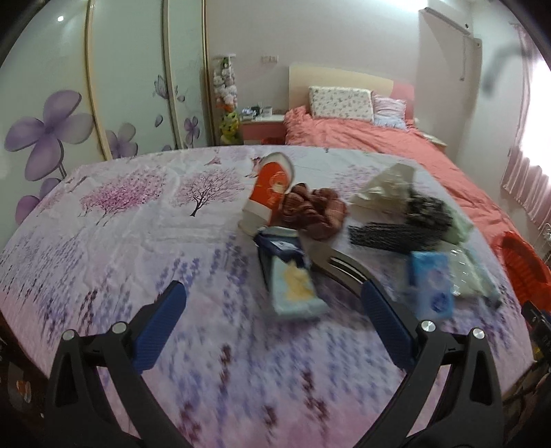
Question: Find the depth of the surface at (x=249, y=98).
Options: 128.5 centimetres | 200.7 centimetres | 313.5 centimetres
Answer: 200.7 centimetres

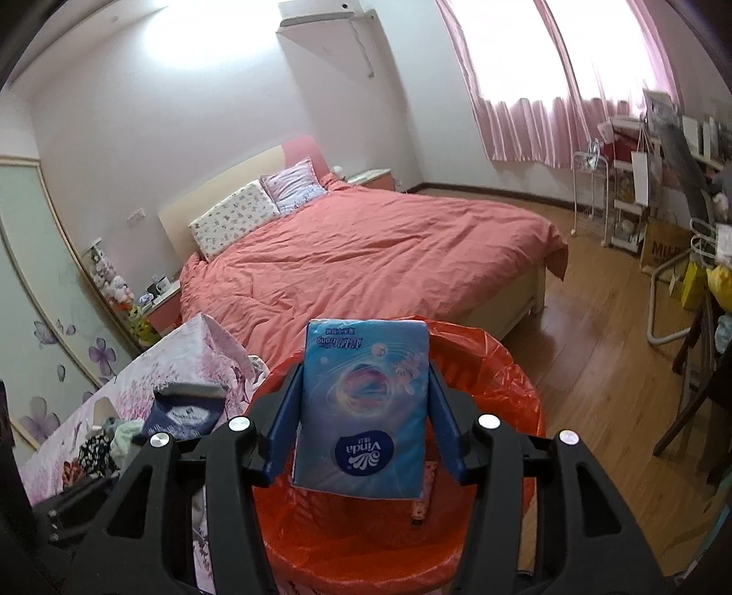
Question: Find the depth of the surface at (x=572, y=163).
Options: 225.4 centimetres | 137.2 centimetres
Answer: 137.2 centimetres

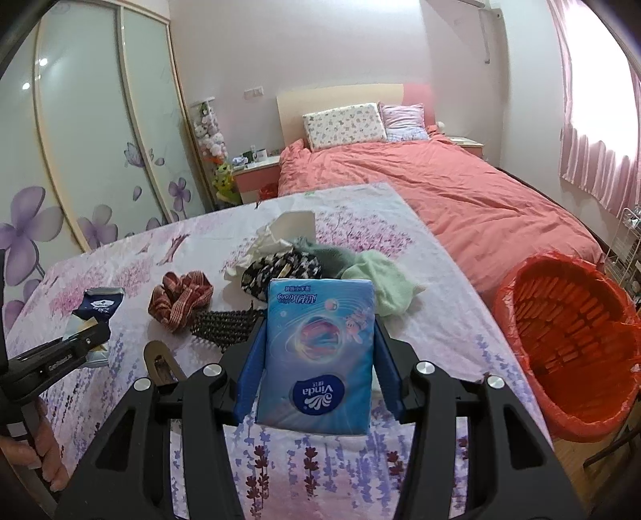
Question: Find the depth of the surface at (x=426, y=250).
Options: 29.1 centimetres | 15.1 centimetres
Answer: 29.1 centimetres

